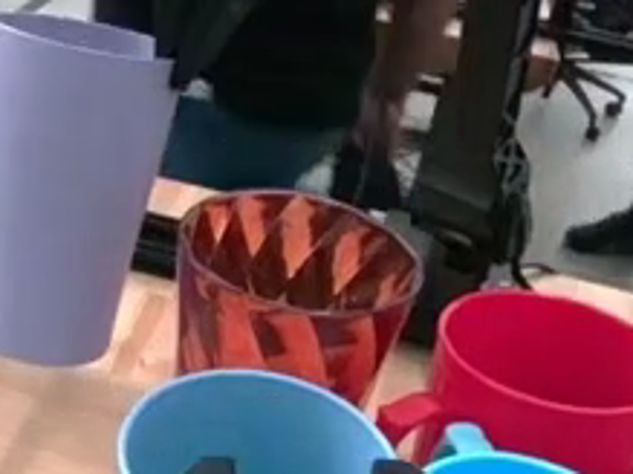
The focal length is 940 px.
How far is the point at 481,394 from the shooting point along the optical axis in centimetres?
32.5

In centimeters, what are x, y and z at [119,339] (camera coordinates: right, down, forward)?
(-9.9, 5.2, 46.1)

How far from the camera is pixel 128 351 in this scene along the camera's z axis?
1.482ft

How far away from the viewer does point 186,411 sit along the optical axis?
27.9 cm

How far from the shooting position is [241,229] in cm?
36.8

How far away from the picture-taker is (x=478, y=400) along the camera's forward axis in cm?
32.6

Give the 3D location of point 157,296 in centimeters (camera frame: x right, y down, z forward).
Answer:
(-8.7, 3.3, 50.6)

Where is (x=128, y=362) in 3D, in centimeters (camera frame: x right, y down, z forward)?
(-9.1, 6.1, 44.4)

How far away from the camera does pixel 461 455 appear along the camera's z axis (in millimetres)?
286

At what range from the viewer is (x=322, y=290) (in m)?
0.374

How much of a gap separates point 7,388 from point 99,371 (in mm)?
45

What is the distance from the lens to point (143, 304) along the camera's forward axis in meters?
0.494

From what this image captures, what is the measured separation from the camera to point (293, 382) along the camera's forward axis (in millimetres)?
284

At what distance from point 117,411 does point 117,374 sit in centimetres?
3.0
